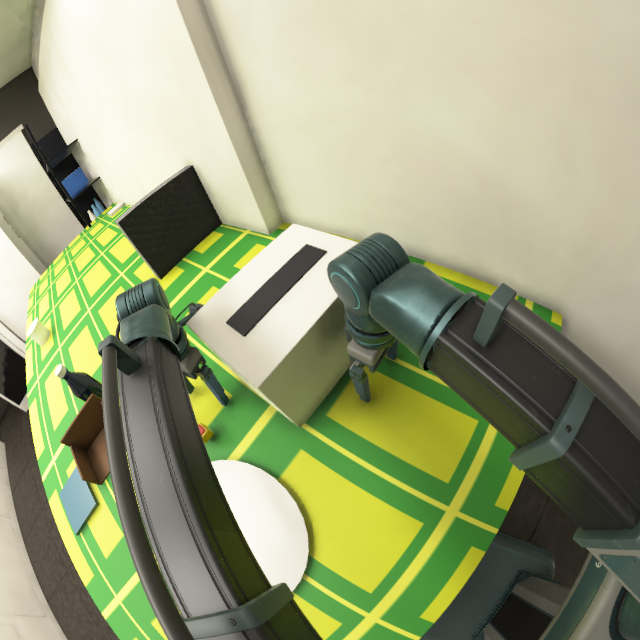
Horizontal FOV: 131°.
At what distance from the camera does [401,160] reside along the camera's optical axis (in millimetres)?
450

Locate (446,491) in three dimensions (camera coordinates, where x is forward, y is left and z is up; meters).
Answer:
(0.333, -0.189, -0.256)

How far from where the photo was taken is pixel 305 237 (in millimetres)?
454

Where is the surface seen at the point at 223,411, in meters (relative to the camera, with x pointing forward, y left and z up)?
(0.494, 0.185, -0.175)

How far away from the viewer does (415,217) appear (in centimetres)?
53.6

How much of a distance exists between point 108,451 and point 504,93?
0.585 m

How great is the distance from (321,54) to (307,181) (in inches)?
12.88

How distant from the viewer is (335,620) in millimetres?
239

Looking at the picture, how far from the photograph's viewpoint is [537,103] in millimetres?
218

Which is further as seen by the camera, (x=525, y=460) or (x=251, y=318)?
(x=251, y=318)

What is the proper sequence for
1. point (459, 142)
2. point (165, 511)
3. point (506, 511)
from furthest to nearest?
1. point (459, 142)
2. point (506, 511)
3. point (165, 511)

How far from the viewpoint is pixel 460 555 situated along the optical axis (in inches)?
10.45

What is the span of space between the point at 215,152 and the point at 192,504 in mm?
778

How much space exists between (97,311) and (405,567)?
1.183 metres

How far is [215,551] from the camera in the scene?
0.420ft

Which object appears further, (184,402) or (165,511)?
(184,402)

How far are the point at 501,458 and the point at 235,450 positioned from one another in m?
0.447

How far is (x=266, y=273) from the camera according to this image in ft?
1.378

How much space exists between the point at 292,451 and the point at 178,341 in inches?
9.95

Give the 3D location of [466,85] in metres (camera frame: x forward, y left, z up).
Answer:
(0.267, -0.216, 0.345)

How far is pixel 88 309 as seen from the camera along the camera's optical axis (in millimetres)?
862

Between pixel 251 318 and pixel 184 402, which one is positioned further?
pixel 251 318

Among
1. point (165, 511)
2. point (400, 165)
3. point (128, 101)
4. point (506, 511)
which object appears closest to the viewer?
point (165, 511)
